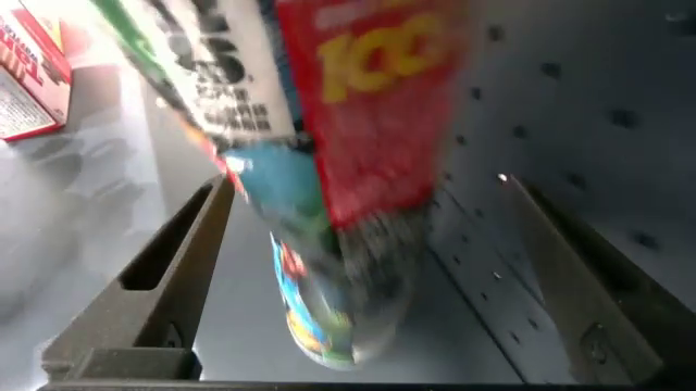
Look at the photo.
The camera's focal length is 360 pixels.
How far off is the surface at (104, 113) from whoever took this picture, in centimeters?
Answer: 33.5
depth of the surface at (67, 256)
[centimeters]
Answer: 25.0
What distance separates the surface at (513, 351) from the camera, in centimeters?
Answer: 19.7
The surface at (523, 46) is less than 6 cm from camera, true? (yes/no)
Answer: no
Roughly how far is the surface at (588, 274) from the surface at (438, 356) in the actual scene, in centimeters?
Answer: 15.3
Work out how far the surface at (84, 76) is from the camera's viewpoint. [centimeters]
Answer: 37.1
